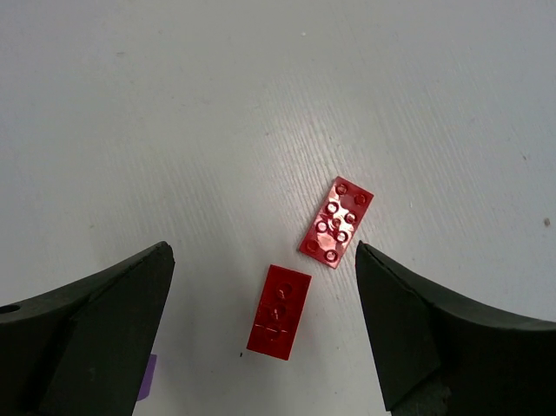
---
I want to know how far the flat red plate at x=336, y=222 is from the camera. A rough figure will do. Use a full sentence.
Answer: The range from the camera to the flat red plate at x=336, y=222 is 253 mm.
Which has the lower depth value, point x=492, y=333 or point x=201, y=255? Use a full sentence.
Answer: Between point x=492, y=333 and point x=201, y=255, the one that comes first in depth is point x=492, y=333.
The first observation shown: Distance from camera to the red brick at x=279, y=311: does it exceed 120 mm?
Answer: Yes
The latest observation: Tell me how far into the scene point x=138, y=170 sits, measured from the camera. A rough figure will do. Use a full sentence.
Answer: The range from the camera to point x=138, y=170 is 274 mm.
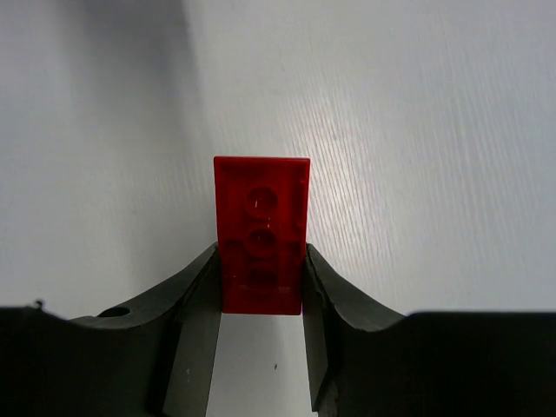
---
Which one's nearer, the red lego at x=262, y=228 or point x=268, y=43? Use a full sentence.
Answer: Looking at the red lego at x=262, y=228 and point x=268, y=43, what sits nearer the lens is the red lego at x=262, y=228.
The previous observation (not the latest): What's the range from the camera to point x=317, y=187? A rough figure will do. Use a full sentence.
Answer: The camera depth at point x=317, y=187 is 274 mm.
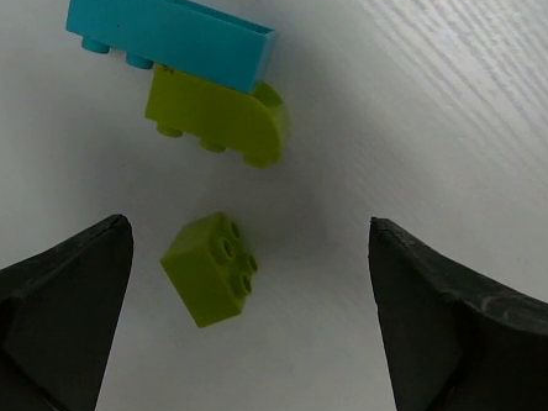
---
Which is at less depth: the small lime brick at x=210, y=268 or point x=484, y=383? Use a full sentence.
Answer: Of the small lime brick at x=210, y=268 and point x=484, y=383, the shallower in depth is point x=484, y=383.
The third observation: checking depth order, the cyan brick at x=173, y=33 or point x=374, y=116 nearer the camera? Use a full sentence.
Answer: In the depth comparison of the cyan brick at x=173, y=33 and point x=374, y=116, the closer one is the cyan brick at x=173, y=33.
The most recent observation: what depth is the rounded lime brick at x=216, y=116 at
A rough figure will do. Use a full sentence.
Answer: The depth of the rounded lime brick at x=216, y=116 is 156 mm.
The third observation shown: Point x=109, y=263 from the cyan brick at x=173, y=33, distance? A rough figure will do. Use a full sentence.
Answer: Going straight from point x=109, y=263 to the cyan brick at x=173, y=33 covers 72 mm.
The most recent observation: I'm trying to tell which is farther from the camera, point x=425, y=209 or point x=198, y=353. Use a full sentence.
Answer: Ranking point x=425, y=209 and point x=198, y=353 by depth, the farther comes out as point x=198, y=353.
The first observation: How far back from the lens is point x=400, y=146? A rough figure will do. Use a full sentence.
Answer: The picture puts point x=400, y=146 at a depth of 276 mm.
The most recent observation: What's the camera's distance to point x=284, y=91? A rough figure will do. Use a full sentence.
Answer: Point x=284, y=91 lies at roughly 181 mm from the camera.
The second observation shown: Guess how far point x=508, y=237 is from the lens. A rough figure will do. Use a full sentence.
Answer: The camera is separated from point x=508, y=237 by 255 mm.
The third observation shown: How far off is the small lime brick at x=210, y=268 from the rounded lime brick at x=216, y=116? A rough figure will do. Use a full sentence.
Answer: Taking depth into account, the rounded lime brick at x=216, y=116 and the small lime brick at x=210, y=268 are 56 mm apart.
